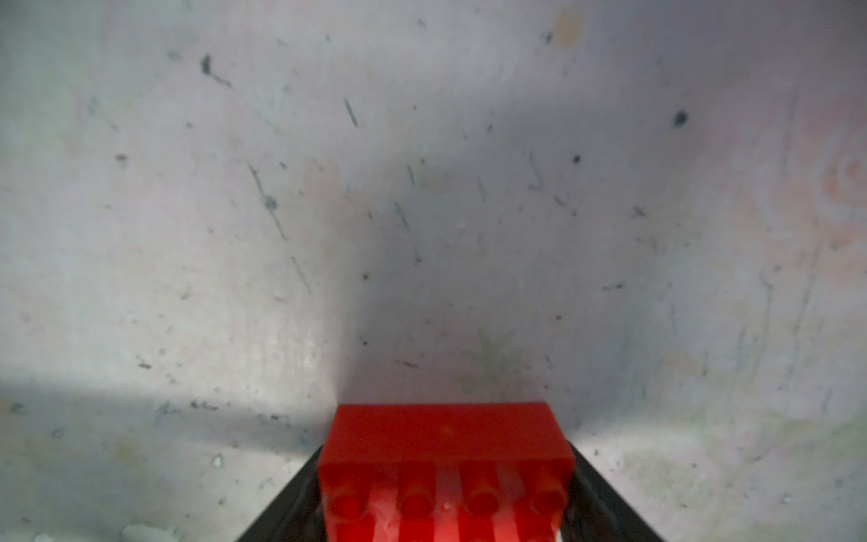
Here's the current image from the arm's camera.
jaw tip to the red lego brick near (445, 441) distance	22 mm
